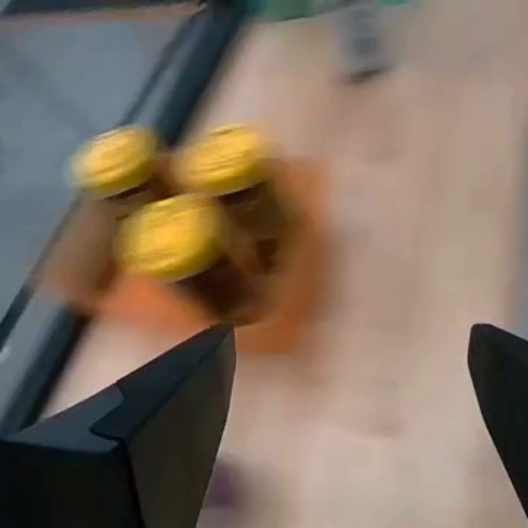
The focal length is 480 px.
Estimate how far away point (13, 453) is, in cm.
4.0
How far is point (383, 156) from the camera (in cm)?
38.1
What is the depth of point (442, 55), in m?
0.418
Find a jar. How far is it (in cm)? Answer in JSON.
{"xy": [226, 169], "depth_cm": 26.3}
